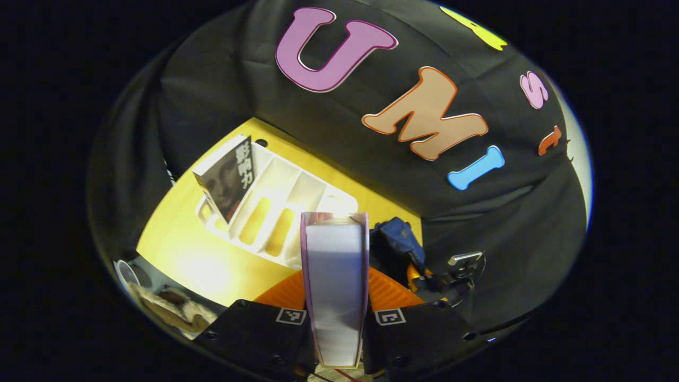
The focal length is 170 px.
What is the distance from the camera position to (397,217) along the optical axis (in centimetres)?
69.9

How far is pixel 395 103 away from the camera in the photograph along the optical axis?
0.394 m

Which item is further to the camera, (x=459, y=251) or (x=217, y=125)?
(x=459, y=251)

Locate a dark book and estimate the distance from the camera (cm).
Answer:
[228, 175], 32.2 cm

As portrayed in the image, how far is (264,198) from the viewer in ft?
1.716

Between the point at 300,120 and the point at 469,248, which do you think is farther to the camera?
the point at 469,248

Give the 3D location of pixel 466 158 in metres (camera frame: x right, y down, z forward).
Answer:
(0.496, -0.159, 0.522)

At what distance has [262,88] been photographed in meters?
0.434

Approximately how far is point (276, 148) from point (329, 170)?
265 millimetres

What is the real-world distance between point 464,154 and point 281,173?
647 millimetres

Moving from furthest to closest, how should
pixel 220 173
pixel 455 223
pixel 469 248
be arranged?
1. pixel 455 223
2. pixel 469 248
3. pixel 220 173

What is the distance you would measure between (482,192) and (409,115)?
24.25 inches

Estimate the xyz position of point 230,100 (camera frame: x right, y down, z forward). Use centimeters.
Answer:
(-43.5, -42.2, 46.8)

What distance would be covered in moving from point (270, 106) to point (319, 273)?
2.146ft

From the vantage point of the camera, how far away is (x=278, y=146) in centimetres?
68.5

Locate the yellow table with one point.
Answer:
(180,249)

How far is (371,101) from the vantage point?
0.409 metres

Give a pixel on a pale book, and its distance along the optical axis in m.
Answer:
(334, 276), 0.082 m

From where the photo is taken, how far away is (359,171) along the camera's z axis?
0.745 metres

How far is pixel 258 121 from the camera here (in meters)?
0.683
